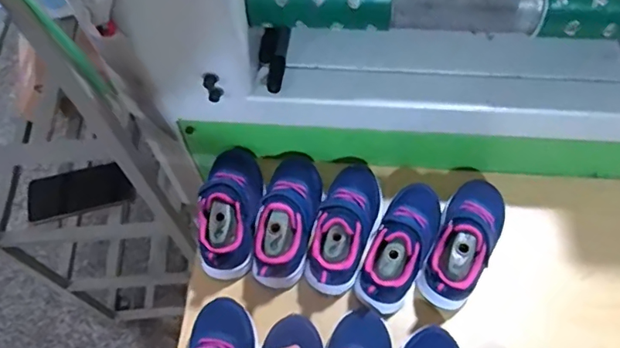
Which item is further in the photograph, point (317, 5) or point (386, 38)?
point (386, 38)

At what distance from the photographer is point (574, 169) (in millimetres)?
654

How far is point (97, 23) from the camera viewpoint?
0.47 metres

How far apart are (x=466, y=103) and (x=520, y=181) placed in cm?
14.1

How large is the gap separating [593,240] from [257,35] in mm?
460

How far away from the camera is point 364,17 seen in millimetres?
516

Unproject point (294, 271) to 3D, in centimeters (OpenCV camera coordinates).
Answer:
(-1.7, 10.8, 58.3)

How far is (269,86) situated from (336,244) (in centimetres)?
18.6

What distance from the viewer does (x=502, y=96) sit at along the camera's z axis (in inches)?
22.90

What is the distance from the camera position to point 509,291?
23.80 inches

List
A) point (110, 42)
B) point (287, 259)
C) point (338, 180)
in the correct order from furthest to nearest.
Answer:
point (338, 180) > point (287, 259) > point (110, 42)

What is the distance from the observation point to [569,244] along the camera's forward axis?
0.62m

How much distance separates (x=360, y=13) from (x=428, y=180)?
0.25m

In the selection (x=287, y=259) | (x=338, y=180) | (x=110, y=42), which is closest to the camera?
(x=110, y=42)

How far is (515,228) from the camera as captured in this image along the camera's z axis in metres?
0.63

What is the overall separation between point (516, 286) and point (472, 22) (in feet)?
1.00

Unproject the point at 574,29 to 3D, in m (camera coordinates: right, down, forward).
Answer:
(0.255, -0.139, 0.498)

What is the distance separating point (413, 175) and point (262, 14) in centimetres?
28.8

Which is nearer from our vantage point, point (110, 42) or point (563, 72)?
point (110, 42)

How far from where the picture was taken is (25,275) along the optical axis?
4.656ft

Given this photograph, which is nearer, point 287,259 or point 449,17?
point 449,17

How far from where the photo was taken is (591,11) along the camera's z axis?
1.593 ft

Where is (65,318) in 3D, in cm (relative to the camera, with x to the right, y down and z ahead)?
(-62.9, 37.2, 137.3)
